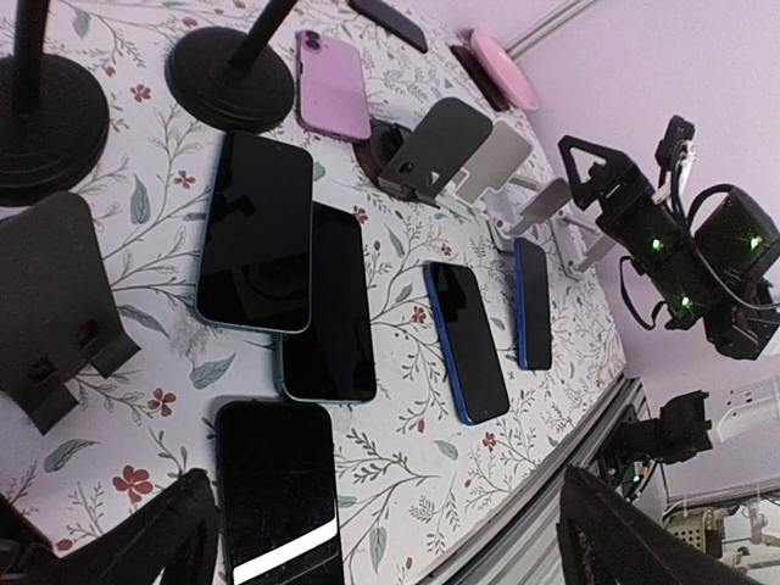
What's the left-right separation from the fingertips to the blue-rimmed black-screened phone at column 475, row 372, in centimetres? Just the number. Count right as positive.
7.8
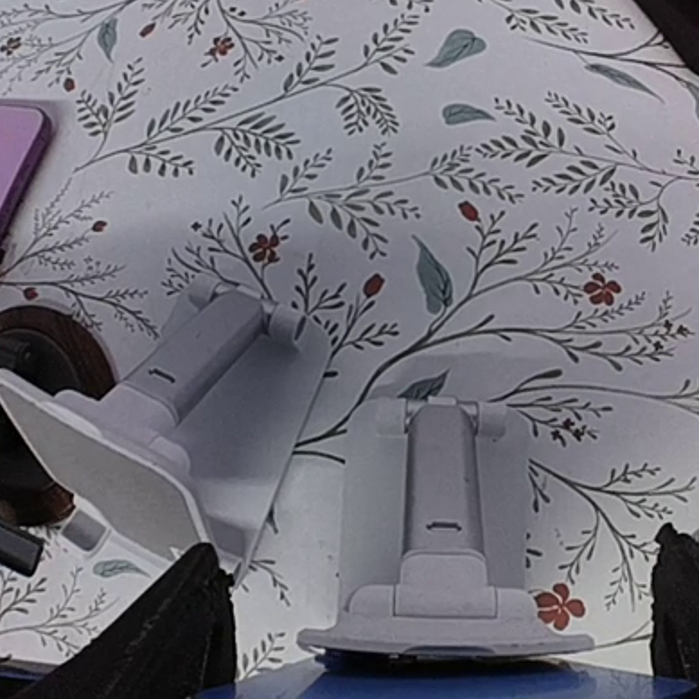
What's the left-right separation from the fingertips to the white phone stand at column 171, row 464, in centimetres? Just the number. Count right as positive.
-5.9
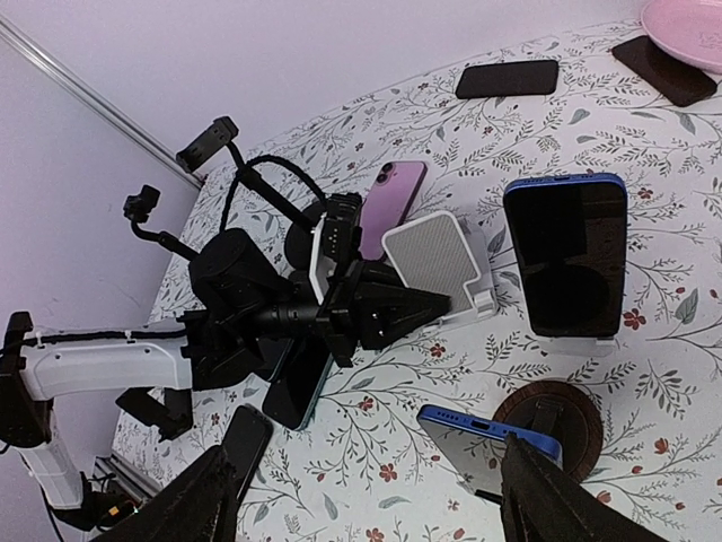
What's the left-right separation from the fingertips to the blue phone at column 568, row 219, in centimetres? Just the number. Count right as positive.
11.3
